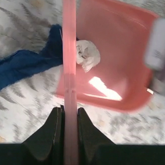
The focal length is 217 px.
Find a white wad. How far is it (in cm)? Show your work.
Position in the image: (86, 54)
Edge pixels: (87, 40), (88, 71)
Size in the image = √((88 - 87)² + (71 - 40)²) = 31 px
Real size ≈ 4.2 cm
Distance from the camera = focal length · real size / size in the image = 217 · 4.2 / 31 = 29.4 cm
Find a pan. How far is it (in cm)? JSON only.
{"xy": [114, 50], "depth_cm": 31.5}
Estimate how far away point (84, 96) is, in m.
0.311
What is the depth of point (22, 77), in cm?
26.9
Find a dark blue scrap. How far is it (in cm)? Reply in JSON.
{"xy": [5, 68], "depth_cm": 25.8}
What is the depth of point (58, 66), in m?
0.293
